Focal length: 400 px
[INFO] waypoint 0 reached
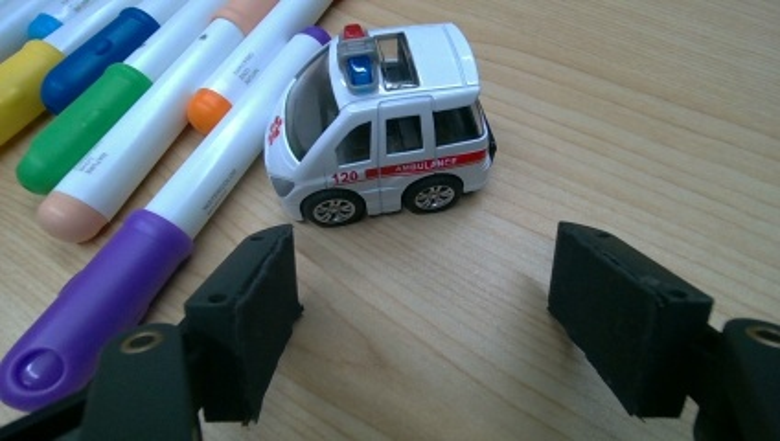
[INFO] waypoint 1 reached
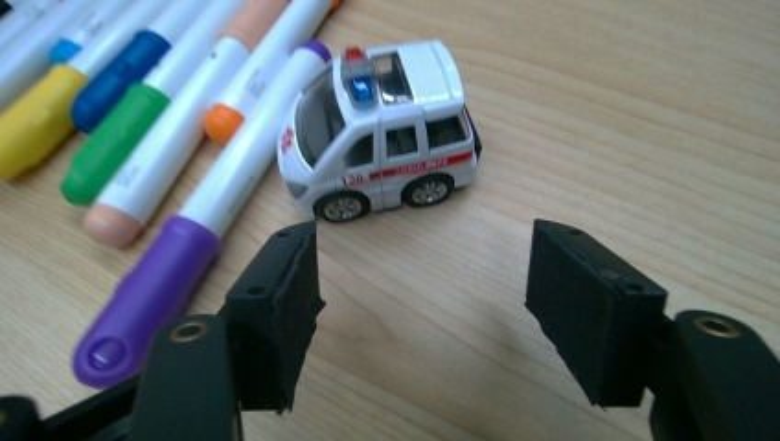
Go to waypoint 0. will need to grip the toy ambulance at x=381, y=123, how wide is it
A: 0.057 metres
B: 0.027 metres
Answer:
A: 0.057 metres
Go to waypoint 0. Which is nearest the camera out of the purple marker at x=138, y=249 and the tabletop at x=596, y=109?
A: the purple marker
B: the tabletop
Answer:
A: the purple marker
